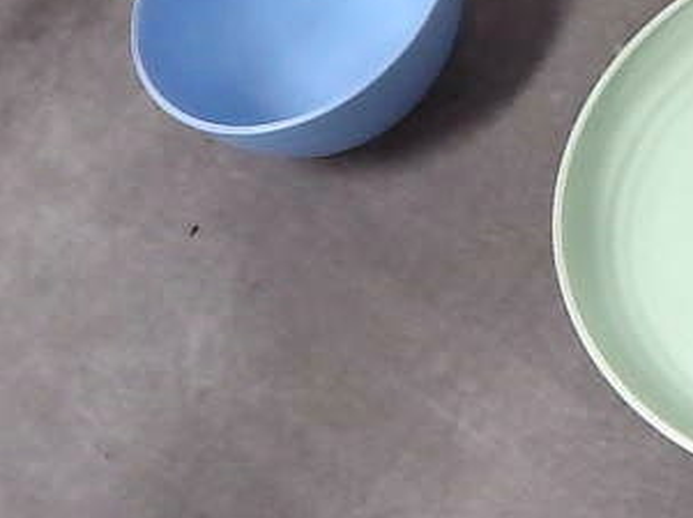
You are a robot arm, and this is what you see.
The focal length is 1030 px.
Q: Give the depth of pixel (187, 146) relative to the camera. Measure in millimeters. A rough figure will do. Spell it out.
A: four hundred seventy millimetres
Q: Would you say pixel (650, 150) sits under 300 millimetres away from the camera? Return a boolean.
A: false
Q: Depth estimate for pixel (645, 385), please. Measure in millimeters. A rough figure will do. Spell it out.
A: three hundred twenty-two millimetres
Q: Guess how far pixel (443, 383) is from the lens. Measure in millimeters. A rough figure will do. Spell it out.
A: three hundred sixty-seven millimetres
